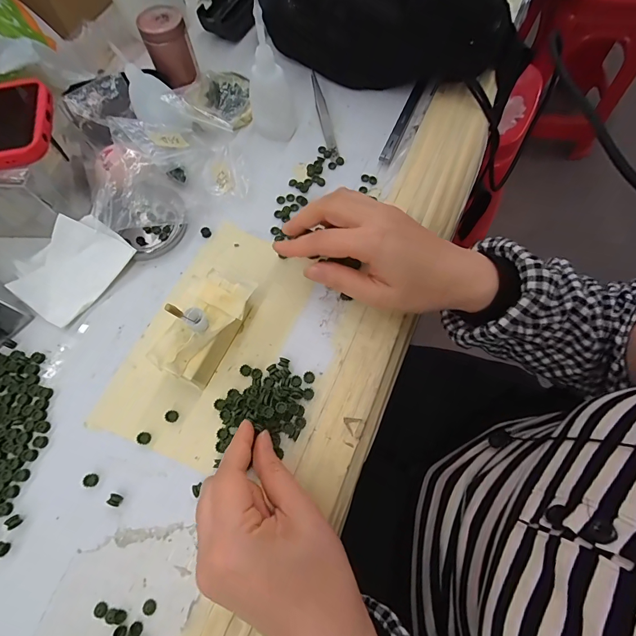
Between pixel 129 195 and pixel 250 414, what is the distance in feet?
0.72

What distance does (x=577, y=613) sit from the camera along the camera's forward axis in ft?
0.56

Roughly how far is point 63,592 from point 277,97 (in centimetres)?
41.8

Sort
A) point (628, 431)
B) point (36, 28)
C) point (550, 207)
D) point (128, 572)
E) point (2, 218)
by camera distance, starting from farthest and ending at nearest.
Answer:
point (550, 207) → point (36, 28) → point (2, 218) → point (128, 572) → point (628, 431)

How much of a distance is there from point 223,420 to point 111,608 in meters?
0.13

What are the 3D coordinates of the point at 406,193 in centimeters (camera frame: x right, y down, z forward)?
(8.3, -11.6, 33.6)

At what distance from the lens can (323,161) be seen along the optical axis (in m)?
0.36

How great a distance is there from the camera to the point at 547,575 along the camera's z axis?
191mm

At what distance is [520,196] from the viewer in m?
1.44

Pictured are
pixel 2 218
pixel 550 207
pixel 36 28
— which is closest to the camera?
pixel 2 218

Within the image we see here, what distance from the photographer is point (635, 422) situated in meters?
0.21

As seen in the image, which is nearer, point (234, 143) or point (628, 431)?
point (628, 431)

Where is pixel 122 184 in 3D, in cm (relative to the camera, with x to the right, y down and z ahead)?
(-17.5, -11.9, 32.1)

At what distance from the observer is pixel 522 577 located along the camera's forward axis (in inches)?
7.91

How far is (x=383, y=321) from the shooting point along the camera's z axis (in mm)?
296

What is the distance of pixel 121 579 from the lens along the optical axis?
0.781 ft

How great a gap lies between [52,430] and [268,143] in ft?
1.05

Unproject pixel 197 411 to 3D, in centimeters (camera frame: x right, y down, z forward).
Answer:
(-9.2, 7.1, 27.4)

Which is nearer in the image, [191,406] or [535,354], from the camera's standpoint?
[191,406]

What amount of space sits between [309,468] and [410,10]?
0.41m

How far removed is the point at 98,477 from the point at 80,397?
0.209ft

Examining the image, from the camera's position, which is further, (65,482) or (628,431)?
(65,482)

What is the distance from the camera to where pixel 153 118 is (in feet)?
1.14
